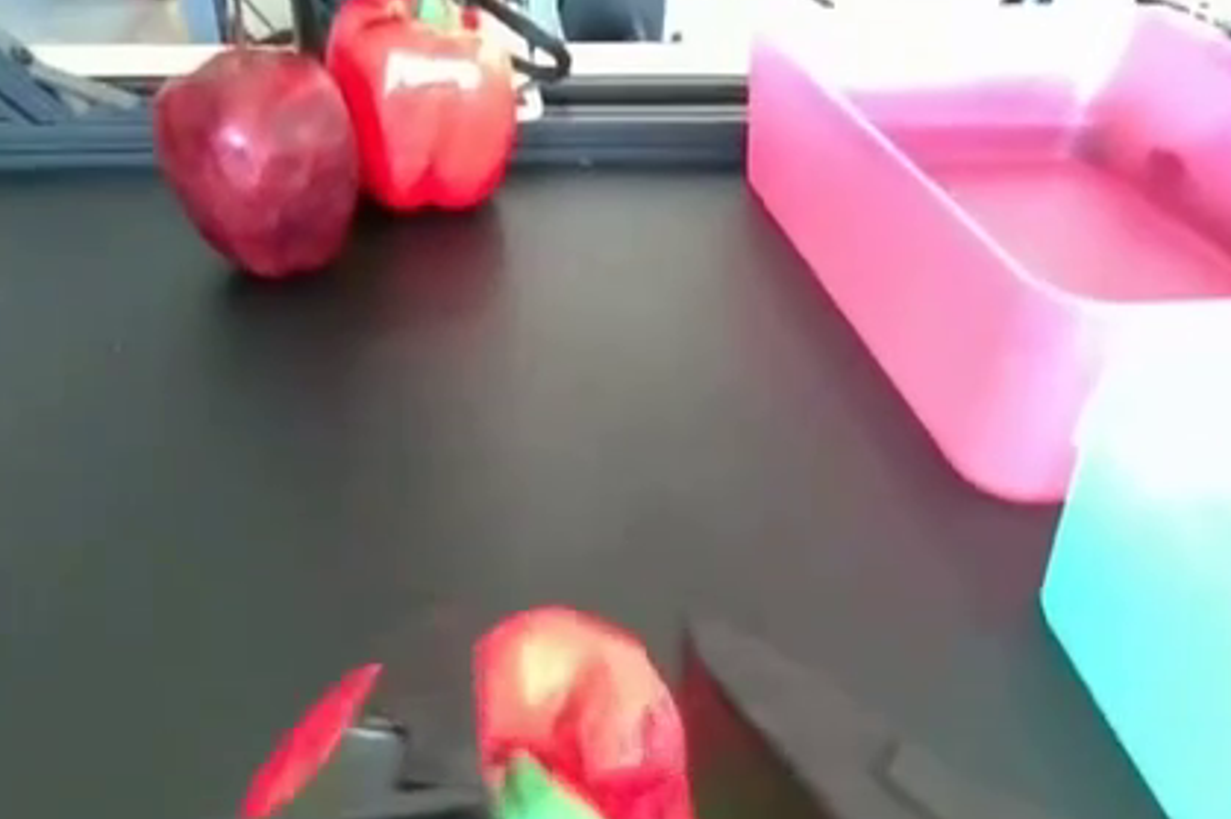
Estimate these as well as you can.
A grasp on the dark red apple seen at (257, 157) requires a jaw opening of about 2.5 inches.
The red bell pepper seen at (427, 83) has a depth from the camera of 14.2 inches.
